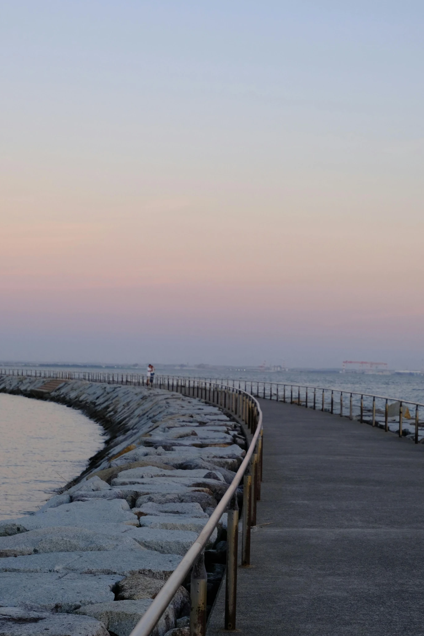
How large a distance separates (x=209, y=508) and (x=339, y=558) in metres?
2.28

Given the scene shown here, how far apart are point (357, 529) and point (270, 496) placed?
5.92 ft

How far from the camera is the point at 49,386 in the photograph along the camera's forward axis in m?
58.7

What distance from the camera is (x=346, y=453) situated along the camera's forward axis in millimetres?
12330

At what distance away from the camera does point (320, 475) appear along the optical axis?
1002 cm

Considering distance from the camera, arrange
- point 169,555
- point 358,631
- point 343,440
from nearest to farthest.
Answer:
point 358,631 < point 169,555 < point 343,440

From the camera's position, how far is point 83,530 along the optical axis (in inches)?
256

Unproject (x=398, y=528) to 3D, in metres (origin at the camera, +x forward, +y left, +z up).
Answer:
(6.85, -1.69, -1.91)

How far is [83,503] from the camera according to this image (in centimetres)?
803

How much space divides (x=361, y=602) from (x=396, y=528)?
2.24 meters

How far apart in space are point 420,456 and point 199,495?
5375 millimetres

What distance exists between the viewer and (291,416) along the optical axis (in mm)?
20884

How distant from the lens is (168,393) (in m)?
32.3

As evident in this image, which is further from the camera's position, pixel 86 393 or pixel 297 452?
pixel 86 393

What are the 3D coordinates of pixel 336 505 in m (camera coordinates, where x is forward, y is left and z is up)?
(7.91, -1.30, -1.97)

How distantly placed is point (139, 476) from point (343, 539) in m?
3.74

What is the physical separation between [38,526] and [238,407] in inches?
530

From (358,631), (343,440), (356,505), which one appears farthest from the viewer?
(343,440)

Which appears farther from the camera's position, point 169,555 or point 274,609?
point 169,555

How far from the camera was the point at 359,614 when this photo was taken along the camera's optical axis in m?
4.51

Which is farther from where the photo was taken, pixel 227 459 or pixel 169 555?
pixel 227 459

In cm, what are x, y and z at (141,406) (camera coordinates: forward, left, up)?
(2919, 273, -345)

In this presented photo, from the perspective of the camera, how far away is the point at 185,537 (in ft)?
20.5
